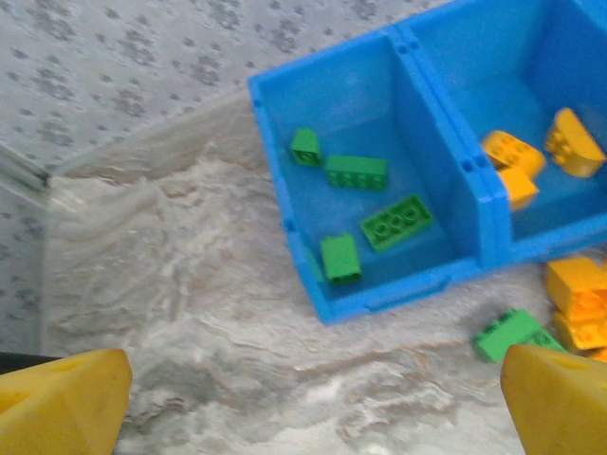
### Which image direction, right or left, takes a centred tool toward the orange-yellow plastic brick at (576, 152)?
Right.

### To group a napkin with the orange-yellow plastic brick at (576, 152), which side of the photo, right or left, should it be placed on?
Right.

